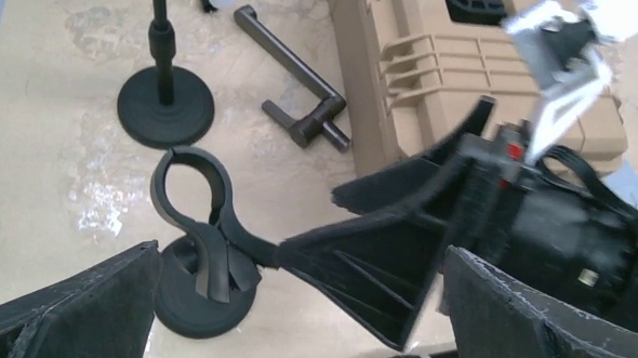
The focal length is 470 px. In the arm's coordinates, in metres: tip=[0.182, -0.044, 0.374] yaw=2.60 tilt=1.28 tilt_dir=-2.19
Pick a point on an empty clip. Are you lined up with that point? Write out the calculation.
Empty clip: at (194, 195)
Going straight down, the gripper lands at: (228, 346)
Offset right in the image ~ -0.052 m
Offset up in the image ~ 0.160 m
Image right, in the arm's axes = (cos(yaw), sin(yaw)) = (cos(2.60), sin(2.60)) = (-0.857, 0.516)
Image up, in the arm's axes = (-sin(yaw), cos(yaw)) = (-0.516, -0.857)
Move = offset right * image right + offset up * image up = -0.052 * (-0.857, 0.516) + 0.160 * (-0.516, -0.857) = (-0.038, -0.164) m
New position = tip + move = (0.182, -0.044) + (-0.038, -0.164) = (0.144, -0.208) m
Length of the move = sqrt((-0.038)**2 + (-0.164)**2) = 0.168 m
Lined up (within 0.02 m)? 0.168 >= 0.02, so no
